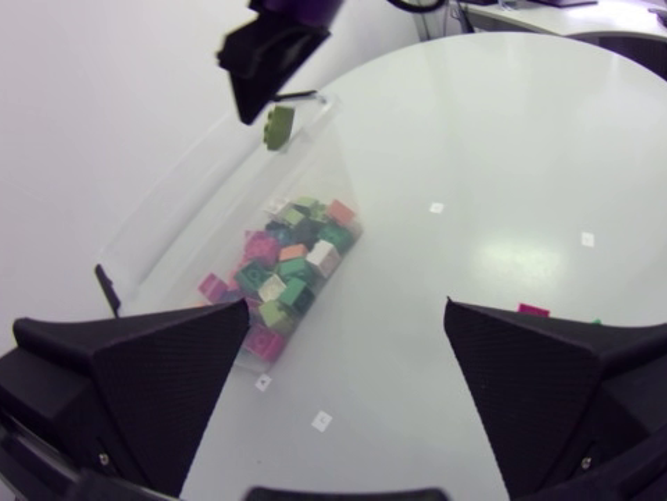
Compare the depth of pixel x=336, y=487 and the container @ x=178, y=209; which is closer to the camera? pixel x=336, y=487
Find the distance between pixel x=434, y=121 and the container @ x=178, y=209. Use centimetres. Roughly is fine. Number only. 43
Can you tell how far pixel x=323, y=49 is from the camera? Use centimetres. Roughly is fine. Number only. 78
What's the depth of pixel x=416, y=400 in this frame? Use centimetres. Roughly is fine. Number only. 26
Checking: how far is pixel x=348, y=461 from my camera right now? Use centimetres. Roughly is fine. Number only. 24
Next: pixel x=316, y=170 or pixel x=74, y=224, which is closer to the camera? pixel x=316, y=170
